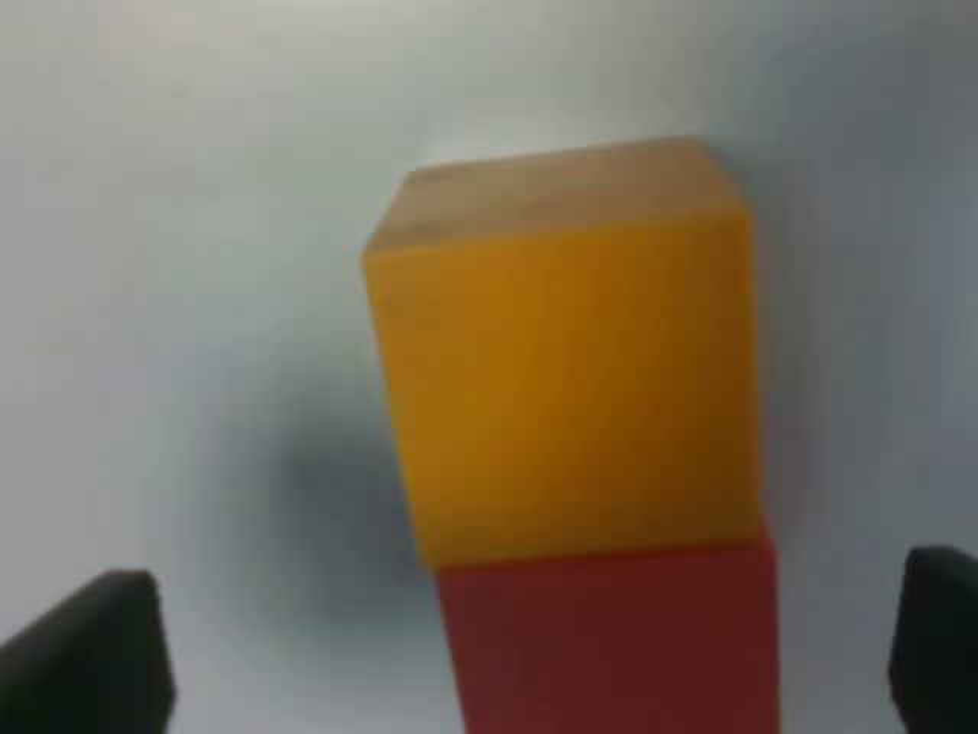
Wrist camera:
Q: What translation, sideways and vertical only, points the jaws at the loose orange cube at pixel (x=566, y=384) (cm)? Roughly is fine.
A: 1 to the right, then 3 up
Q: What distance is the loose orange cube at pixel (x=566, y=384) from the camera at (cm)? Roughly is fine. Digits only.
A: 11
